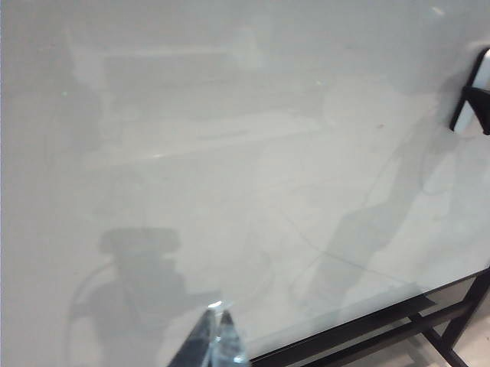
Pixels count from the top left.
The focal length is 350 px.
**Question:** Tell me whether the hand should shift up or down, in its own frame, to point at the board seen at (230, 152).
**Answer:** Down

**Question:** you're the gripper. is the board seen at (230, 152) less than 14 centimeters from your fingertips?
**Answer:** No

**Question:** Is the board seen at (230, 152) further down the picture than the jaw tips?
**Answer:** No

